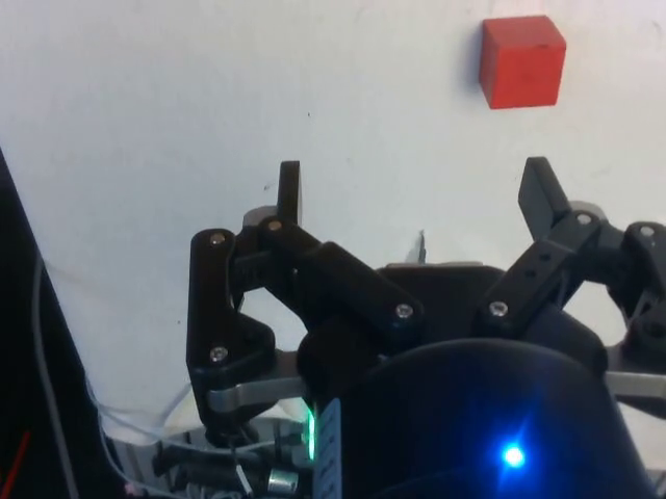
the depth at the spot at (x=124, y=401)? In centimeters, please. Answer: 80.1cm
Compared with the cube near (x=522, y=62), is the spot at (x=467, y=194) farther from the camera? Return a boolean. Answer: true
What is the distance between the camera and the spot at (x=492, y=77)? In centimeters, please. Answer: 46.2cm
What's the straight distance from the spot at (x=124, y=401) over to the cube near (x=522, y=62)? In centimeters, please. Answer: 61.9cm
If I'm looking through this camera, how far away is the spot at (x=156, y=27)? In centimeters, please. Answer: 48.2cm
What's the camera depth reading for the spot at (x=188, y=129)? In centimeters, please. Answer: 54.0cm
